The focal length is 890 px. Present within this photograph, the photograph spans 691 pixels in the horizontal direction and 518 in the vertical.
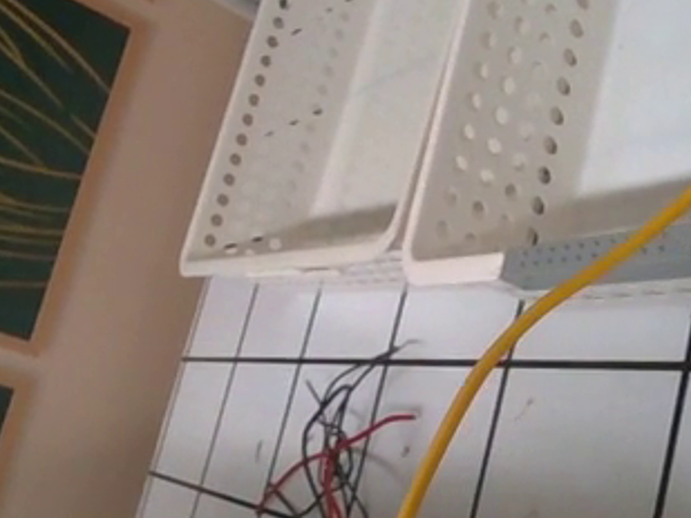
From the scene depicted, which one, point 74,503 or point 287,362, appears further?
point 74,503

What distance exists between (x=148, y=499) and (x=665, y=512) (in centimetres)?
50.0

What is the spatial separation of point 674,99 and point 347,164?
10.75 inches

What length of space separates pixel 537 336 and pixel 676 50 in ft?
0.46

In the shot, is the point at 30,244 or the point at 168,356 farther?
the point at 168,356

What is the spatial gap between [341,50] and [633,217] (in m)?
0.34

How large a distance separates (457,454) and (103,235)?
493 mm

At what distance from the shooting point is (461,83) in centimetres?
38.9

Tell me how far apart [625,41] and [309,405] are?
279 mm

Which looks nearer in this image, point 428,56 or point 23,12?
point 428,56

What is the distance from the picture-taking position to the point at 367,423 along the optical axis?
492mm

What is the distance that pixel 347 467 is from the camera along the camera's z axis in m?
0.49

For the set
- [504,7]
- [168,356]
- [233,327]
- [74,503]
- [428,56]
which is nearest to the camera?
[504,7]

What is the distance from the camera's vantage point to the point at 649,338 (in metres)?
0.35

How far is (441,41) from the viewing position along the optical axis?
1.883 ft

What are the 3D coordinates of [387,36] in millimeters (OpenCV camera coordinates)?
(30, -155, 640)

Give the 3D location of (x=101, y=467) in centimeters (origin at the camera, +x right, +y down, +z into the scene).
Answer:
(-22.0, 18.9, 78.5)

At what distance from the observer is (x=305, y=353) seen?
58.3 centimetres

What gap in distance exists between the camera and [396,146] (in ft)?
1.88

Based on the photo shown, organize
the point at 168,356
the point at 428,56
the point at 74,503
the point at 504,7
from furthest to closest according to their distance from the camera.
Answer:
the point at 168,356
the point at 74,503
the point at 428,56
the point at 504,7

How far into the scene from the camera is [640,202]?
0.38m

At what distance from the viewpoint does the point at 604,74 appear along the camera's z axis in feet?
1.40

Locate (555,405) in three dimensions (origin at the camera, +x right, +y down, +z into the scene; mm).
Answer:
(92, 64, 380)
